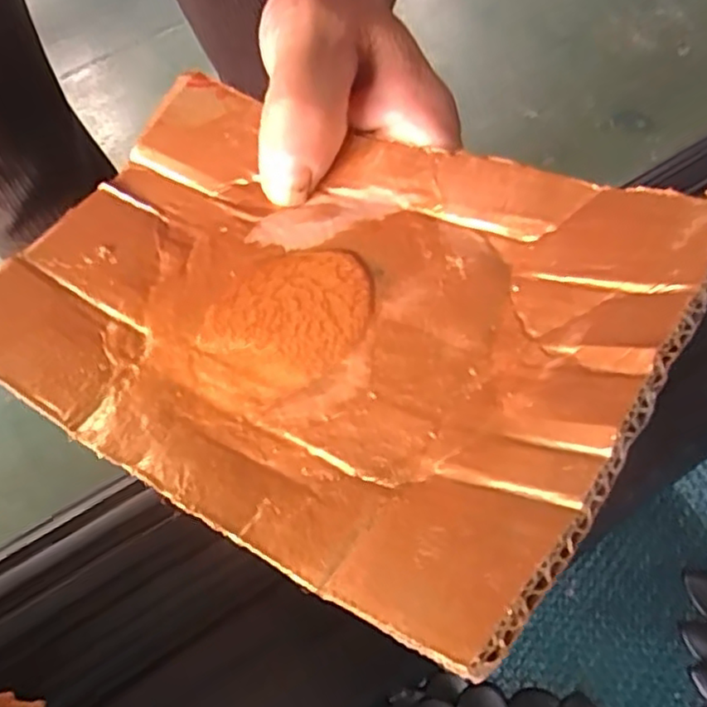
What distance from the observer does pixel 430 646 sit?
0.094 meters

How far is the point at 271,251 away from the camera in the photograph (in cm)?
18.0

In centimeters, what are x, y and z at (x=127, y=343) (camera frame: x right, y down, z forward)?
(-5.8, -0.2, 17.3)

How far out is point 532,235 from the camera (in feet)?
0.504

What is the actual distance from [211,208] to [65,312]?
5.0 centimetres

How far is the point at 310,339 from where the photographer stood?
156 mm

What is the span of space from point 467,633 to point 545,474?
1.24 inches

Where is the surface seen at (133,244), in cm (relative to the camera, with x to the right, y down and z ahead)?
(-6.2, -3.1, 19.2)

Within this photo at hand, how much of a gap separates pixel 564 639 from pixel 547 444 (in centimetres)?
55.6

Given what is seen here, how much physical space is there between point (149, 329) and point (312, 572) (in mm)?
86

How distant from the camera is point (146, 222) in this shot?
197 mm

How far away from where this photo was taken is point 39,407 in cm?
16.2

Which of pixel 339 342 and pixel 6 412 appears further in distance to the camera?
pixel 6 412

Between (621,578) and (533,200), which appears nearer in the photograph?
(533,200)

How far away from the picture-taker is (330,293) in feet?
0.532

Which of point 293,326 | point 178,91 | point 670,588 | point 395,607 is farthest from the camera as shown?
point 670,588

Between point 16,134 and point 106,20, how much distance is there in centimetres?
117.2

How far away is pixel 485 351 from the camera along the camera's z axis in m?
0.139

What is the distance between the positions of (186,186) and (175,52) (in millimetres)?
1428

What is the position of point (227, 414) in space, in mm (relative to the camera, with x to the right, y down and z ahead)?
(-29, 14, 152)

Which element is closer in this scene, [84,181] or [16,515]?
[84,181]

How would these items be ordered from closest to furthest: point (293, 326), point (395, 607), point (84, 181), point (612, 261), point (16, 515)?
point (395, 607), point (612, 261), point (293, 326), point (84, 181), point (16, 515)

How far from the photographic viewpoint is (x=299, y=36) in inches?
7.05
